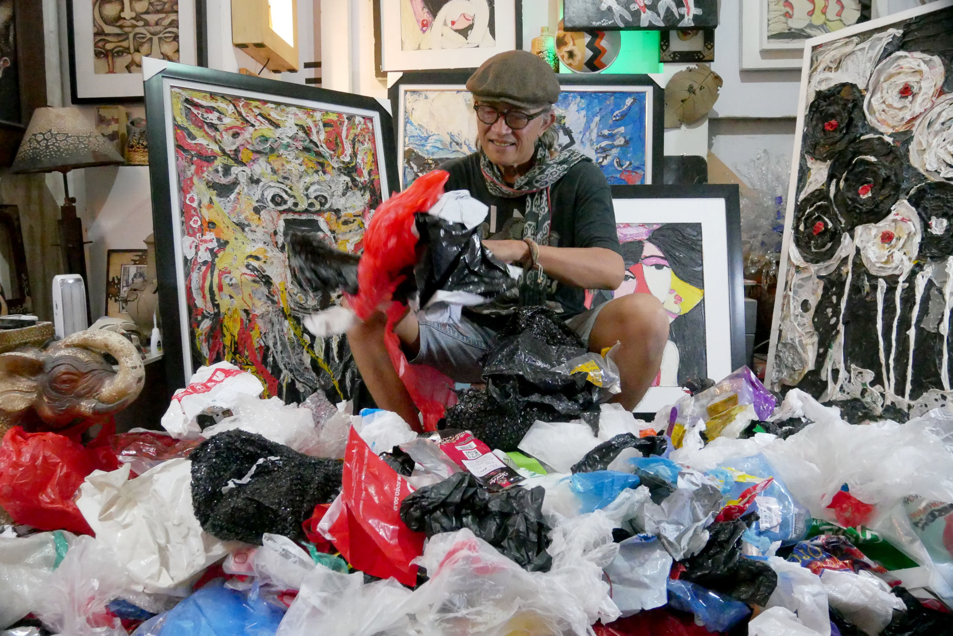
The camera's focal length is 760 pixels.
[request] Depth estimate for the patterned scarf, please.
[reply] 1.94 m.
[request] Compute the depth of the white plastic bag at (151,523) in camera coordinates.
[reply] 1.24 m.
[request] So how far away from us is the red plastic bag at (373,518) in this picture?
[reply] 1.17 m.
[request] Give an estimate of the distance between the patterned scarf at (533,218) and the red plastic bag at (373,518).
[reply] 0.99 m.
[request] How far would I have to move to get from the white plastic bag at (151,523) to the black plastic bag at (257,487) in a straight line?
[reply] 0.18 m.
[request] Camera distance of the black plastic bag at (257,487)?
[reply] 1.25 m.
